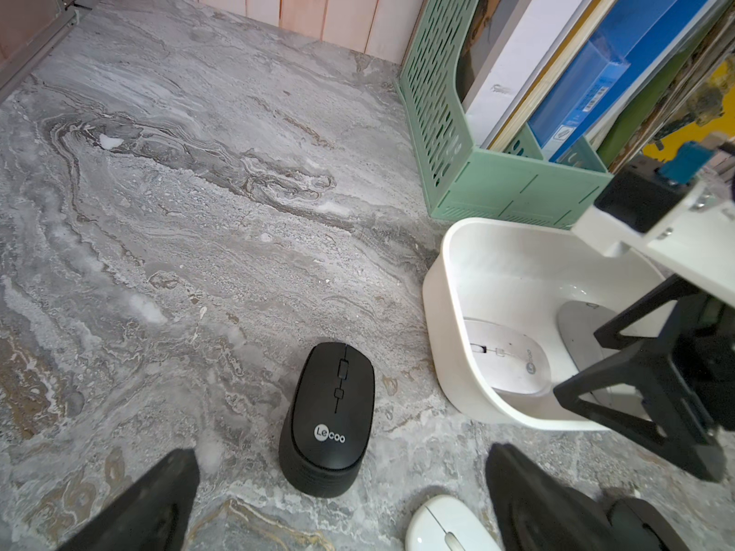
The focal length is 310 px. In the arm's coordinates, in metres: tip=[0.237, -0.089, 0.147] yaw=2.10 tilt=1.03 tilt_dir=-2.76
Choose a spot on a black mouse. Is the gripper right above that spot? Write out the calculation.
Black mouse: pixel (326, 427)
Spot straight below the gripper: (299, 468)
Offset right in the picture ≈ 0.016 m
Offset up in the picture ≈ 0.021 m
Picture right, in the arm's axes = (cos(yaw), sin(yaw)) = (cos(2.10), sin(2.10)) = (-0.505, 0.863)
Picture up, in the arm's axes = (-sin(yaw), cos(yaw)) = (-0.863, -0.505)
Move = offset right × picture right + offset up × picture up = 0.016 × (-0.505, 0.863) + 0.021 × (-0.863, -0.505) = (-0.026, 0.003) m
Target = tip + move = (0.237, -0.089) + (-0.026, 0.003) = (0.211, -0.086) m
Distance to move = √((-0.026)² + 0.003²) = 0.026 m
Lined up (within 0.02 m)? 0.026 ≥ 0.02, so no
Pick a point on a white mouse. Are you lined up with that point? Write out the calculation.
White mouse: pixel (446, 526)
Spot straight below the gripper: (299, 468)
Offset right in the picture ≈ 0.098 m
Offset up in the picture ≈ -0.031 m
Picture right, in the arm's axes = (cos(yaw), sin(yaw)) = (cos(2.10), sin(2.10)) = (-0.505, 0.863)
Picture up, in the arm's axes = (-sin(yaw), cos(yaw)) = (-0.863, -0.505)
Move = offset right × picture right + offset up × picture up = 0.098 × (-0.505, 0.863) + (-0.031) × (-0.863, -0.505) = (-0.023, 0.100) m
Target = tip + move = (0.237, -0.089) + (-0.023, 0.100) = (0.214, 0.011) m
Distance to move = √((-0.023)² + 0.100²) = 0.103 m
Lined up (within 0.02 m)? 0.103 ≥ 0.02, so no
